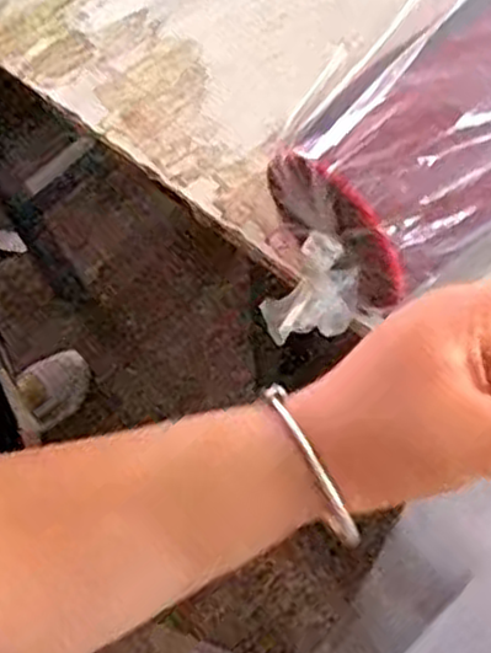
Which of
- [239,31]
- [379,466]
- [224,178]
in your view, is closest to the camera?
[379,466]

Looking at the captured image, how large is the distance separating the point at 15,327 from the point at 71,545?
78.1cm

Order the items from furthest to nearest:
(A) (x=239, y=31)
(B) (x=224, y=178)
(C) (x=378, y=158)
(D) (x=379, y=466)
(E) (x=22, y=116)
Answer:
(E) (x=22, y=116) > (A) (x=239, y=31) > (B) (x=224, y=178) > (C) (x=378, y=158) > (D) (x=379, y=466)

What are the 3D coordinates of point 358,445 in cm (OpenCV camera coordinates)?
(3.9, 4.1, 31.6)

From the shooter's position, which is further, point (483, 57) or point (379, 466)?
point (483, 57)

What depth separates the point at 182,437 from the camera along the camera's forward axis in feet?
1.07

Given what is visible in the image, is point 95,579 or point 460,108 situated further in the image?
point 460,108

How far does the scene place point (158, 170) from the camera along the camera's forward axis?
27.64 inches

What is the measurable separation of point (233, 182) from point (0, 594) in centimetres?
41.9

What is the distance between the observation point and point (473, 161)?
0.55 m

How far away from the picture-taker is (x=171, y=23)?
780 millimetres

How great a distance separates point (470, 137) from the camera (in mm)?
546

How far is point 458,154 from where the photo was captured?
0.55 meters

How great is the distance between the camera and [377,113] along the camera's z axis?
55.0cm

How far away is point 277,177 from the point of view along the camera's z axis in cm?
59.7

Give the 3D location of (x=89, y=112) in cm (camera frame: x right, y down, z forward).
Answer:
(-13.1, -18.0, 75.9)

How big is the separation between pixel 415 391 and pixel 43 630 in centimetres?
15.7

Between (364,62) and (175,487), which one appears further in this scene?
(364,62)

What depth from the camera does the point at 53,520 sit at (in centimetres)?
32.7

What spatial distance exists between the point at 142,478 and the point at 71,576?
0.142ft

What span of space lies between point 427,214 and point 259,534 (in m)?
0.27

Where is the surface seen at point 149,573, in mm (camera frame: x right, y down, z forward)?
(-34, 89, 344)

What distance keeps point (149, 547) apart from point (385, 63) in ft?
1.22
